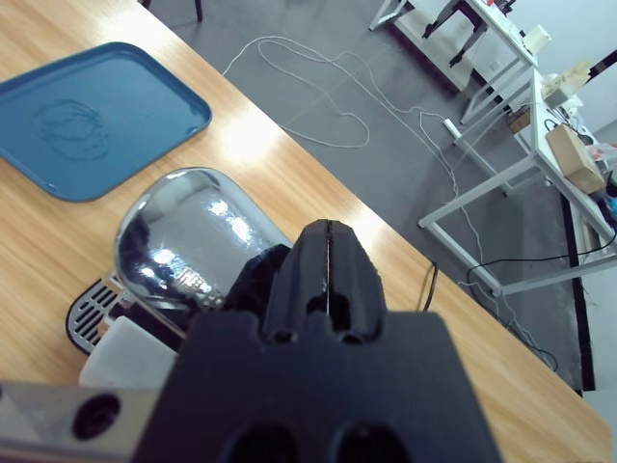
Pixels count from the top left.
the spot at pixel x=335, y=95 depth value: 6.5 ft.
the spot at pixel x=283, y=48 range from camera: 6.2 ft.
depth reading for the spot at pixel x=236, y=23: 5.8 ft.
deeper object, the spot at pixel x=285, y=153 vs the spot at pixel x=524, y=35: The spot at pixel x=524, y=35.
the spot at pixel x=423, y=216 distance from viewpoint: 6.2 ft.
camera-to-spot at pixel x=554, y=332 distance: 7.0 ft.
